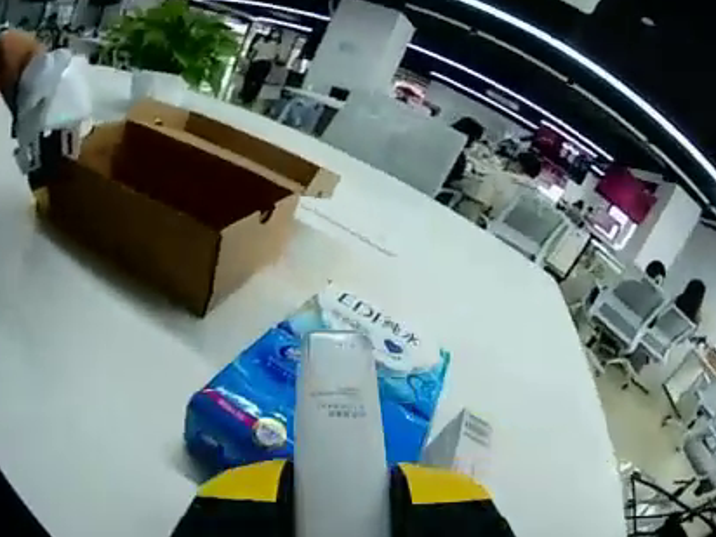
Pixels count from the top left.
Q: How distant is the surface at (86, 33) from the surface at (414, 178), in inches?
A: Approximately 246.8 inches.
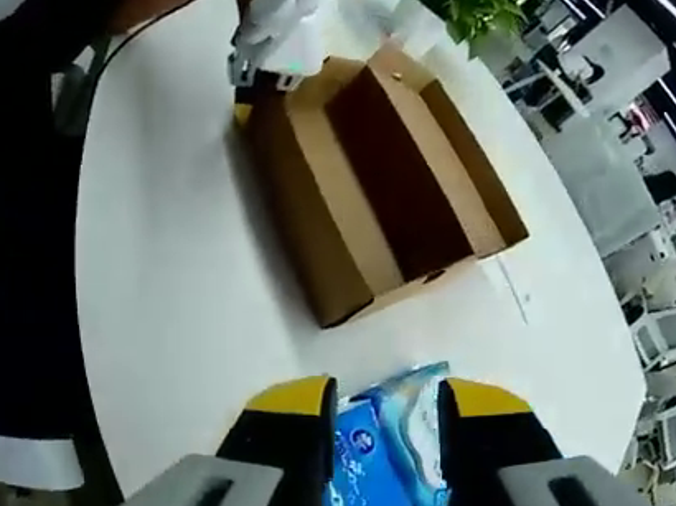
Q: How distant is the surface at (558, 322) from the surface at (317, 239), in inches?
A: Approximately 20.4 inches.
